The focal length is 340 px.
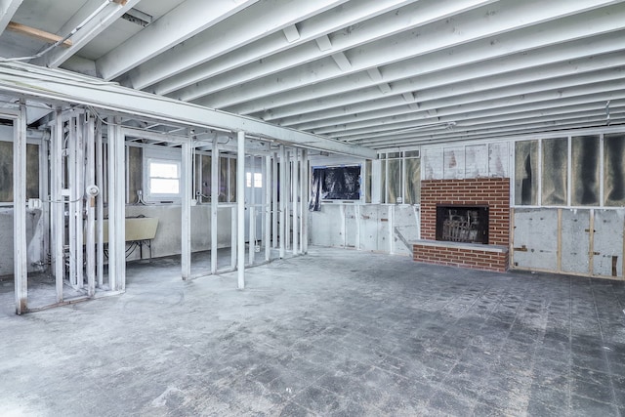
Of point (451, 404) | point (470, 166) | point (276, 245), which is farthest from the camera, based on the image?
point (276, 245)

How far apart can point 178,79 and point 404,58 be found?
2.55 meters

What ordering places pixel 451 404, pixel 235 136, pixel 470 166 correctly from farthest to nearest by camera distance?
pixel 470 166, pixel 235 136, pixel 451 404

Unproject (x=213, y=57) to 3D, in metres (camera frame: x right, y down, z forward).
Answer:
(-0.92, -1.41, 3.18)

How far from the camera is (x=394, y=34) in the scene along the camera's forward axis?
117 inches

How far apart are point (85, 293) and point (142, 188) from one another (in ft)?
11.2

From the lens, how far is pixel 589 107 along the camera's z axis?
187 inches

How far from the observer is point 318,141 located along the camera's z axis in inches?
273

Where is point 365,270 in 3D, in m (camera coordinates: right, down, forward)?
(1.02, 1.18, 6.55)

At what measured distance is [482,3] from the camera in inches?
92.4

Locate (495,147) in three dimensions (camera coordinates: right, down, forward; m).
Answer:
(3.75, -1.24, 7.00)

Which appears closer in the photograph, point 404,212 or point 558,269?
point 558,269

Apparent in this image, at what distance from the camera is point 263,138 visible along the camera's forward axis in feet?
19.9

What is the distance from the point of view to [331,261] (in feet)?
24.2

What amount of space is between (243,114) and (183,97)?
106cm

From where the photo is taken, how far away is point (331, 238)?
9.54 meters

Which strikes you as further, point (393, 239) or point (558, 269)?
point (393, 239)

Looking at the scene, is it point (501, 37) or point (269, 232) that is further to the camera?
point (269, 232)

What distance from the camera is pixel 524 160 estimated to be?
22.0ft

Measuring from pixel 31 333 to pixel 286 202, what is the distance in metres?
5.17

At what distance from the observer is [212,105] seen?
4.92m

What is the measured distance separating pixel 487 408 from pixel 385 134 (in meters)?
5.33

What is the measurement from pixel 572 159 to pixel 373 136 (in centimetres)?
364
